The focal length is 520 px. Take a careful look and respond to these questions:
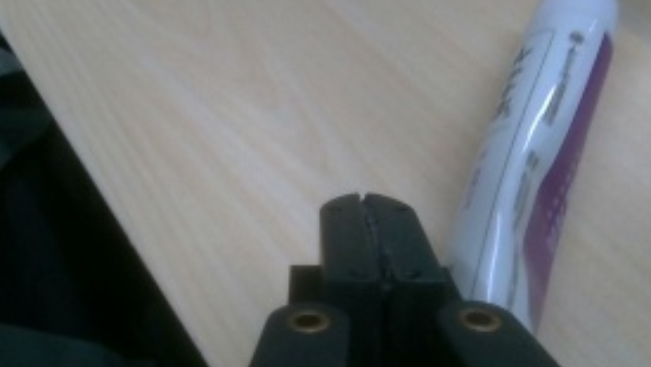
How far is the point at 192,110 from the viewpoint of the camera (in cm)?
17.8

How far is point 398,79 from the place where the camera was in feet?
0.613

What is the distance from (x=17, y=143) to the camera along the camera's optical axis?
287 mm

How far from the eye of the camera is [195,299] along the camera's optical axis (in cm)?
14.3

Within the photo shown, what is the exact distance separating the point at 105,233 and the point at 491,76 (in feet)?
0.657

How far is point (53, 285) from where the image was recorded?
245mm

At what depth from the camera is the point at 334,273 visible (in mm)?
77

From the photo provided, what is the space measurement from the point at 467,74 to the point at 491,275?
0.096 metres

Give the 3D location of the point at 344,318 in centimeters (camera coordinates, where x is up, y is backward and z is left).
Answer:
(-1.8, -7.0, -0.3)

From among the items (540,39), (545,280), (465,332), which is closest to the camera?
(465,332)

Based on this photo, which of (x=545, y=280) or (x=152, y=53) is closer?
(x=545, y=280)

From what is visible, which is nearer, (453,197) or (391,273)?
(391,273)

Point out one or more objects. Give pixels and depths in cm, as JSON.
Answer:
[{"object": "tube", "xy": [538, 140], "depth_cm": 13.4}]

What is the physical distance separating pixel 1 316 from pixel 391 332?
0.230 metres

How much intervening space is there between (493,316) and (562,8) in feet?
0.424

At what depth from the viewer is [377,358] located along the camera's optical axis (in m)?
0.077

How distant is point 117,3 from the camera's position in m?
0.205

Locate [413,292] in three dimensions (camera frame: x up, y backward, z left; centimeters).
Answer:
(-1.6, -7.6, -1.3)
